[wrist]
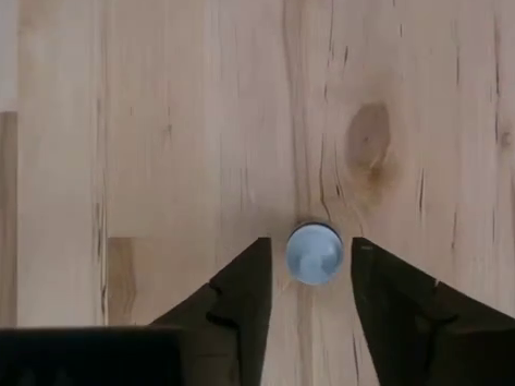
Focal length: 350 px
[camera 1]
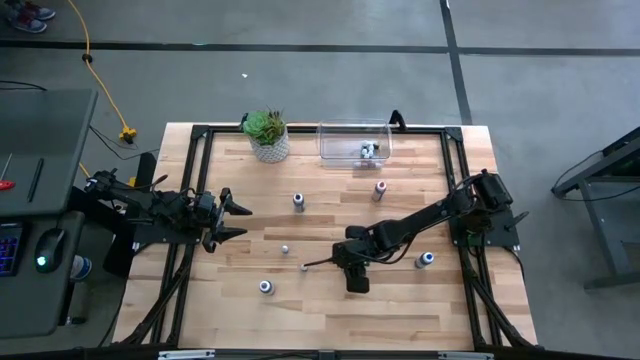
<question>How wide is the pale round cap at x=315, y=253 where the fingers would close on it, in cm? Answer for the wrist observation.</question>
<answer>Just about 1.6 cm.</answer>
